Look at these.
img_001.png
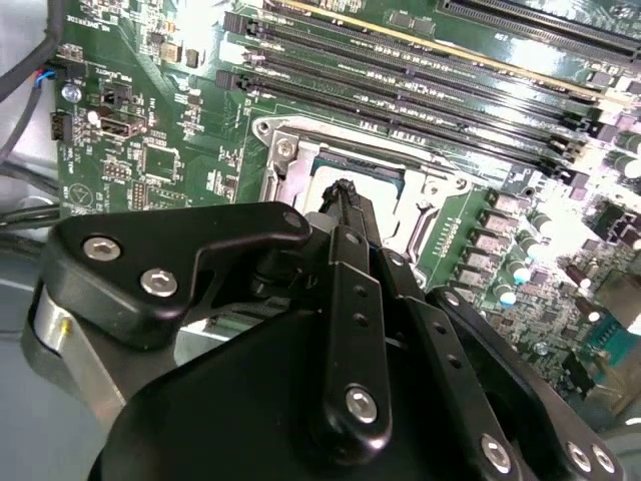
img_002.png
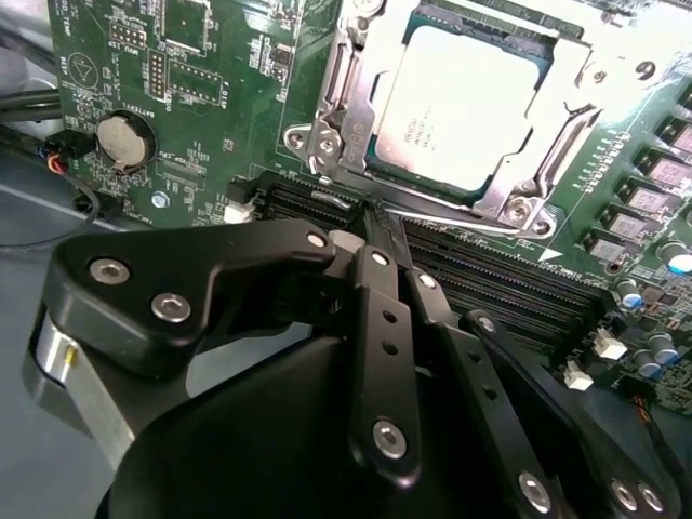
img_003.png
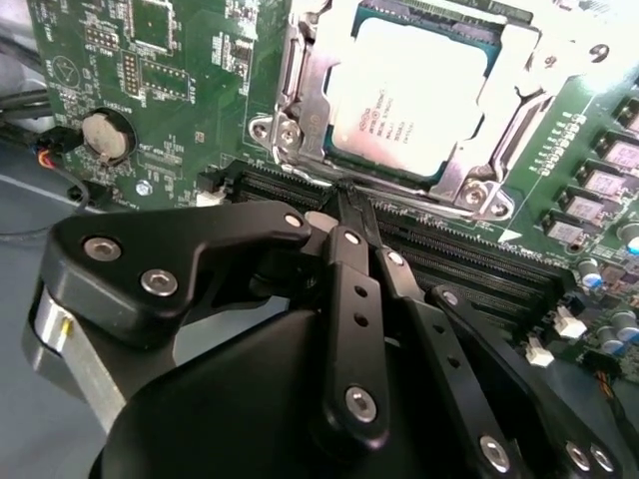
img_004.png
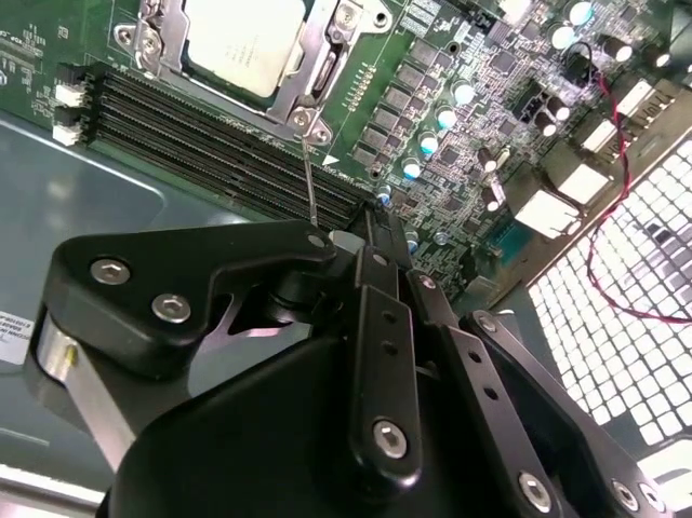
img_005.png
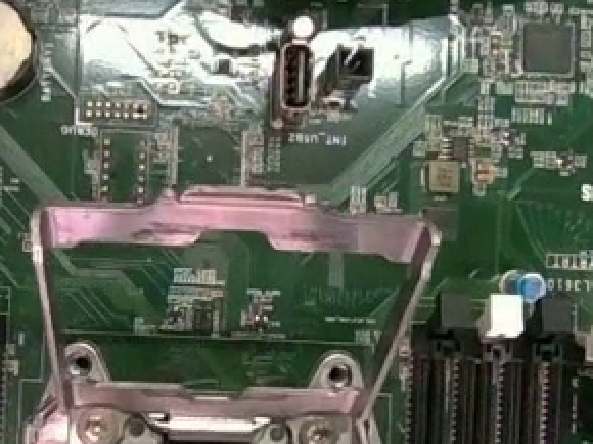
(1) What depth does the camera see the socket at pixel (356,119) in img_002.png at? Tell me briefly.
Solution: I'd estimate 14.1 centimetres.
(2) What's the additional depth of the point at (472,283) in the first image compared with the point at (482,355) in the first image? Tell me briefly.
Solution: That's about 9.6 centimetres.
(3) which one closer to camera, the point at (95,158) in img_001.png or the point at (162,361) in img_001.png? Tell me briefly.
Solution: Looks like the point at (162,361) in img_001.png.
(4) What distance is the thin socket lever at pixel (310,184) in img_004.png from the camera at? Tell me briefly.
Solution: I'd say 21.6 centimetres.
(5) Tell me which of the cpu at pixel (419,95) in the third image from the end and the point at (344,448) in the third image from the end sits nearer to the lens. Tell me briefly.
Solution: The point at (344,448) in the third image from the end, it seems.
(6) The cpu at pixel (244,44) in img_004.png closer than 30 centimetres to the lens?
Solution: yes
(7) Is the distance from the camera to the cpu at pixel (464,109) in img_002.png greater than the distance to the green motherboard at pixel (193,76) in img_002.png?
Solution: no
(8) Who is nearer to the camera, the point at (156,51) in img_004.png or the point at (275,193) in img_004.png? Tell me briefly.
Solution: the point at (156,51) in img_004.png
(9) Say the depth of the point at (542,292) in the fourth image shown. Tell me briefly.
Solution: Estimated at 19.5 centimetres.
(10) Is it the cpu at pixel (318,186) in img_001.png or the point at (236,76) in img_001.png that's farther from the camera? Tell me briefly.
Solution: I'd go with the cpu at pixel (318,186) in img_001.png.
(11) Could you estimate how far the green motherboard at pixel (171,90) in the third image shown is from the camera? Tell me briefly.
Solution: 15.3 centimetres, roughly.
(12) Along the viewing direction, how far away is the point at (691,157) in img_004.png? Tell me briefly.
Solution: Looks like 15.2 centimetres.
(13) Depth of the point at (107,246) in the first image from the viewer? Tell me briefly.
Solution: It's about 7.5 centimetres away.
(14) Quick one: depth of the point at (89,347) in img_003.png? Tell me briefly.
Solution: Depth: 6.8 centimetres.
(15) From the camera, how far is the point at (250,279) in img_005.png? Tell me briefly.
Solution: Depth: 17.8 centimetres.
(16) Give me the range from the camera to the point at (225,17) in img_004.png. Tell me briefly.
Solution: Looks like 17.0 centimetres.
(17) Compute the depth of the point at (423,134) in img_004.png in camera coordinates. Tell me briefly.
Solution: Its depth is about 20.0 centimetres.
